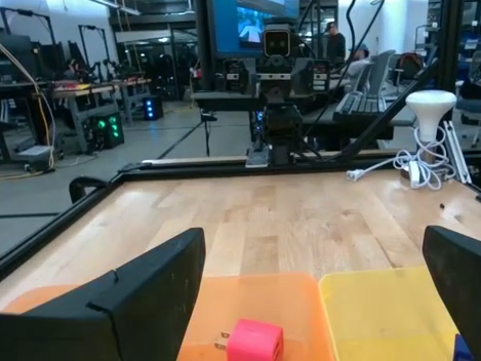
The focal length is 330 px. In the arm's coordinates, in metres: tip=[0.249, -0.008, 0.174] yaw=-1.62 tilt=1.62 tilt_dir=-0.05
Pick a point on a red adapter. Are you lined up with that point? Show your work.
Red adapter: pixel (253, 344)
Going straight down, the gripper lands: below the image
Error right in the image ≈ -0.041 m
Error up in the image ≈ 0.112 m
Image right, in the arm's axes = (cos(yaw), sin(yaw)) = (cos(-1.62), sin(-1.62)) = (-0.049, -0.999)
Image up, in the arm's axes = (-sin(yaw), cos(yaw)) = (0.999, -0.049)
Move = error right × image right + error up × image up = -0.041 × (-0.049, -0.999) + 0.112 × (0.999, -0.049) = (0.114, 0.035) m
Target = tip + move = (0.249, -0.008) + (0.114, 0.035) = (0.363, 0.027) m
Length of the move = √(0.114² + 0.035²) = 0.119 m
Lined up (within 0.02 m)? 0.119 ≥ 0.02, so no
